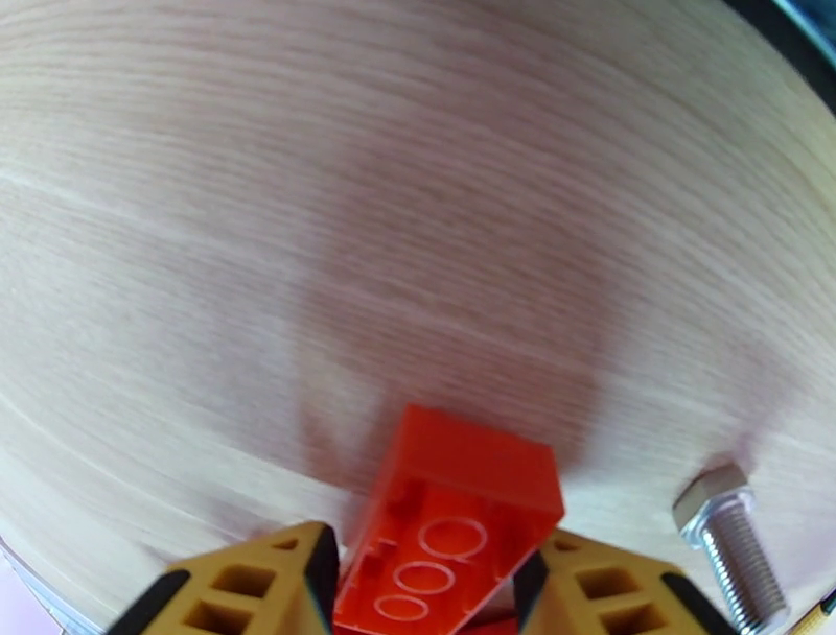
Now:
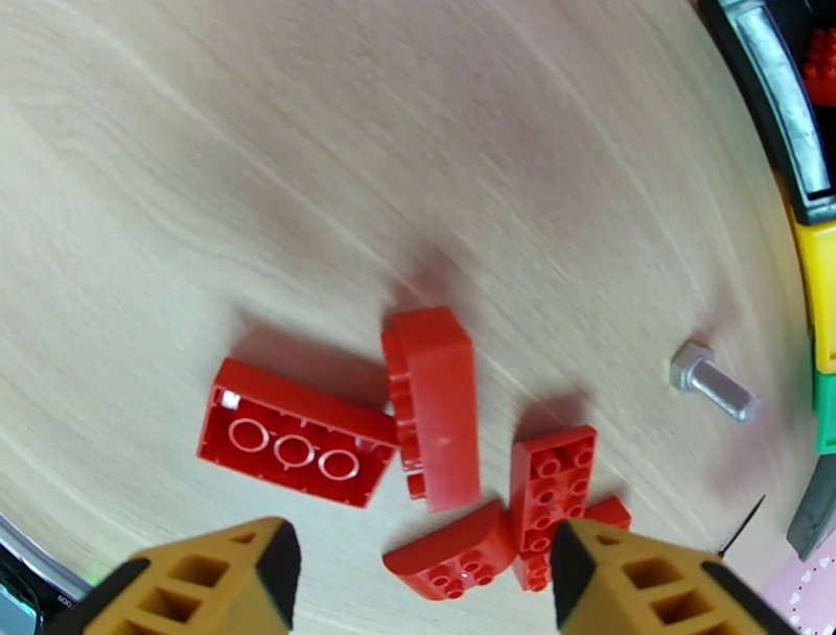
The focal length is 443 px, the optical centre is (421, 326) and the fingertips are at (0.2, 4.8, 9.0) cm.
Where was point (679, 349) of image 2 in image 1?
[690, 481]
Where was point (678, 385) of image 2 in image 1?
[681, 532]
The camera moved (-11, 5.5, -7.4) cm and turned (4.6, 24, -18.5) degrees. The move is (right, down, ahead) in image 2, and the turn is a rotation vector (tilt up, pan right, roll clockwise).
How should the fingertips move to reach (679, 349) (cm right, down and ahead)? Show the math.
Match in image 1: (690, 481)
Lens distortion: small
Without the rotation = (690, 481) rotated by (-4.6, -24, 18.5) degrees = (425, 544)
Parallax in x = 425 − 679 = -254 px
Pixels from centre = 425 − 421 = 4 px
Depth = (focal length × move right − pixels from centre × move ahead) ÷ parallax = (443 × (-11) − 4 × (-7.4)) ÷ (-254) = (-4873 − (-29.6)) ÷ (-254) = -4843.4 ÷ (-254) = 19.1 cm
Right of the camera ≈ 12.9 cm
Down from the camera ≈ 1.1 cm
Offset = (right, down, depth) − fingertips = (12.9, 1.1, 19.1) − (0.2, 4.8, 9.0) = (12.7, -3.7, 10.1) cm
Would the fingertips close on that exact spot? no
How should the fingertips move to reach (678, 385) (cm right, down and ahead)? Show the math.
Match in image 1: (681, 532)
Lens distortion: small
Without the rotation = (681, 532) rotated by (-4.6, -24, 18.5) degrees = (404, 591)
Parallax in x = 404 − 678 = -274 px
Pixels from centre = 404 − 421 = -17 px
Depth = (focal length × move right − pixels from centre × move ahead) ÷ parallax = (443 × (-11) − (-17) × (-7.4)) ÷ (-274) = (-4873 − 125.8) ÷ (-274) = -4998.8 ÷ (-274) = 18.2 cm
Right of the camera ≈ 12.3 cm
Down from the camera ≈ 2.8 cm
Offset = (right, down, depth) − fingertips = (12.3, 2.8, 18.2) − (0.2, 4.8, 9.0) = (12.1, -2.0, 9.2) cm
Would the fingertips close on that exact spot? no
